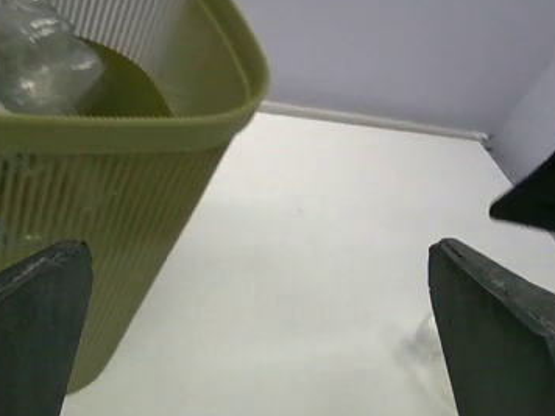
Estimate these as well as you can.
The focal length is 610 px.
Prompt: Tell me the distance from the camera to the spot at (421, 116).
Response: Somewhere near 1053 millimetres.

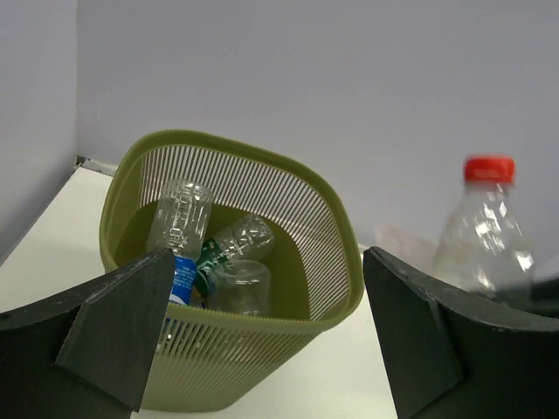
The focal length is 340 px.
Prompt: Tell me the distance from the camera to the spot at (62, 40).
Response: Somewhere near 528 millimetres.

